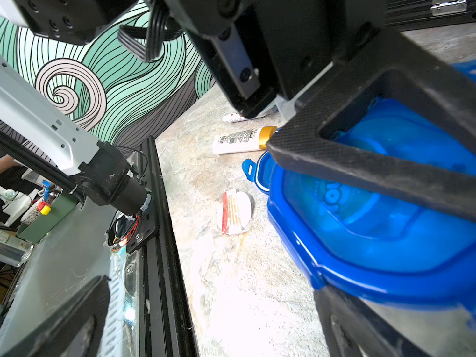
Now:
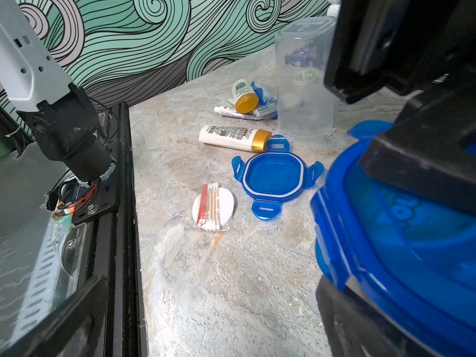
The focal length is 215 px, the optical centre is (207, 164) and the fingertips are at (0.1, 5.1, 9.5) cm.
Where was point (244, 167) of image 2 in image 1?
[255, 167]
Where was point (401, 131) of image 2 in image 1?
[280, 134]
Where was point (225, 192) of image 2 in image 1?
[242, 195]
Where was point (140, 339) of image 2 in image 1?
[194, 340]
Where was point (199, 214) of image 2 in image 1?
[223, 221]
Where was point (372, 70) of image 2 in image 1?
[253, 93]
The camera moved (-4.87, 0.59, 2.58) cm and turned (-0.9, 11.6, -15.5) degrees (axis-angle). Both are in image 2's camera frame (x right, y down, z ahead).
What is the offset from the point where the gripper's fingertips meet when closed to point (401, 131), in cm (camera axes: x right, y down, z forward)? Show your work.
Match in image 1: (280, 134)
Lens distortion: small
Corrected for the turn = (280, 134) rotated by (0.9, -11.6, 15.5) degrees = (240, 146)
Parallax in x = 240 - 401 = -161 px
Pixels from centre = 240 - 207 = 33 px
Depth = (focal length * move right - pixels from centre * move ahead) / parallax = (215 * (-4.87) - 33 * 2.58) / (-161) = (-1047.05 - 85.14) / (-161) = -1132.19 / (-161) = 7.0 cm
Right of the camera = (x - centre x) * depth / focal length = (401 - 207) * 7.0 / 215 = 6.3 cm
Down from the camera = (y - centre y) * depth / focal length = (131 - 164) * 7.0 / 215 = -1.1 cm
Offset = (right, down, depth) - fingertips = (6.3, -1.1, 7.0) - (0.1, 5.1, 9.5) = (6.2, -6.2, -2.5) cm
Between the fingers? no
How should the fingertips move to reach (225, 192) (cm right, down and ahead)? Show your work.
Match in image 1: (242, 195)
Lens distortion: small
Corrected for the turn = (242, 195) rotated by (0.9, -11.6, 15.5) degrees = (190, 194)
Parallax in x = 190 - 225 = -35 px
Pixels from centre = 190 - 207 = -17 px
Depth = (focal length * move right - pixels from centre * move ahead) / parallax = (215 * (-4.87) - (-17) * 2.58) / (-35) = (-1047.05 - (-43.86)) / (-35) = -1003.19 / (-35) = 28.7 cm
Right of the camera: about 2.5 cm
Down from the camera: about 3.5 cm
Offset = (right, down, depth) - fingertips = (2.5, 3.5, 28.7) - (0.1, 5.1, 9.5) = (2.4, -1.6, 19.2) cm
Between the fingers? no
